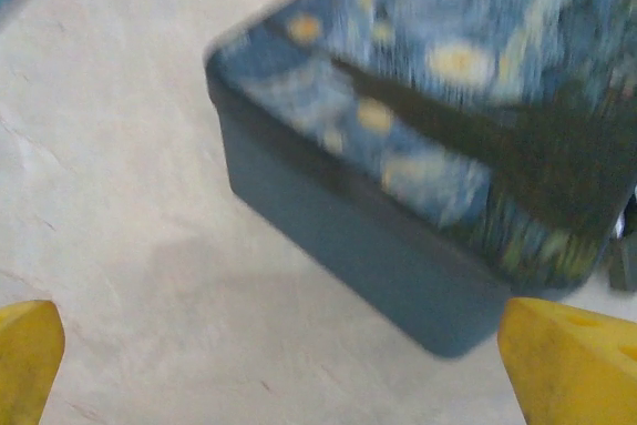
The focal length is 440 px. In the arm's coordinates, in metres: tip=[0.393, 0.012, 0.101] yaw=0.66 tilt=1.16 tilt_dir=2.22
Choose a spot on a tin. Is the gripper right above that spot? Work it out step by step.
Tin: pixel (427, 115)
Where the gripper would land: (275, 405)
Offset right in the picture ~ 0.046 m
Offset up in the picture ~ 0.063 m
Picture right, in the arm's axes = (cos(yaw), sin(yaw)) = (cos(0.66), sin(0.66)) = (0.790, 0.613)
Picture up, in the arm's axes = (-sin(yaw), cos(yaw)) = (-0.613, 0.790)
Move = offset right * picture right + offset up * picture up = 0.046 * (0.790, 0.613) + 0.063 * (-0.613, 0.790) = (-0.002, 0.078) m
Target = tip + move = (0.393, 0.012) + (-0.002, 0.078) = (0.391, 0.090) m
Distance to move = sqrt((-0.002)**2 + 0.078**2) = 0.078 m
Lined up (within 0.02 m)? 0.078 >= 0.02, so no
